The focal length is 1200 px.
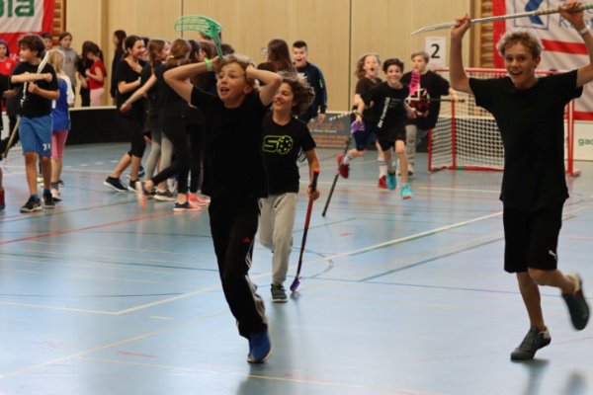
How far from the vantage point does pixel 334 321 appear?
7.67 m

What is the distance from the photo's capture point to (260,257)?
10305 mm

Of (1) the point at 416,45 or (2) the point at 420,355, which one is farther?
(1) the point at 416,45

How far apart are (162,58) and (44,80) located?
2.06 metres

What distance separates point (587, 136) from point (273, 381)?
1553cm

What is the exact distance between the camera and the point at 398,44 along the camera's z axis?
2384 cm

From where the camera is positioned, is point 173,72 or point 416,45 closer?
point 173,72

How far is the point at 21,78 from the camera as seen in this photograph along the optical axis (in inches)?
493

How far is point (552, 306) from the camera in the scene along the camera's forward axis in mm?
8125

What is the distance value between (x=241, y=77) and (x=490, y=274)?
12.0 feet

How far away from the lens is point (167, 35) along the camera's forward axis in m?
26.2

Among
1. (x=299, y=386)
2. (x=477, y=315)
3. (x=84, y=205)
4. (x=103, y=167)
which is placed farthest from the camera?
(x=103, y=167)

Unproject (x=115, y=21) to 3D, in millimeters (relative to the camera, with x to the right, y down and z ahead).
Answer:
(-4006, -3897, 26547)

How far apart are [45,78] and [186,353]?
6.55 m

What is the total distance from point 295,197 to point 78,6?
19.2m

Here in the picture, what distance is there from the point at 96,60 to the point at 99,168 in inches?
240

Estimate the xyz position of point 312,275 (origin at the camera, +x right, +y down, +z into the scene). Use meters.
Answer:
(0.13, 0.61, 9.47)

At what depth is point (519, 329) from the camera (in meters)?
7.42

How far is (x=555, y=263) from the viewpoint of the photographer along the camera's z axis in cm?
648

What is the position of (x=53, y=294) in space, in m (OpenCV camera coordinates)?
(-1.72, 0.69, 8.52)

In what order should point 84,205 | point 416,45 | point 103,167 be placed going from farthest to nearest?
1. point 416,45
2. point 103,167
3. point 84,205

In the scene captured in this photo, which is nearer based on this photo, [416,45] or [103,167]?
[103,167]

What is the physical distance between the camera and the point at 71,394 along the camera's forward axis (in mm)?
5859
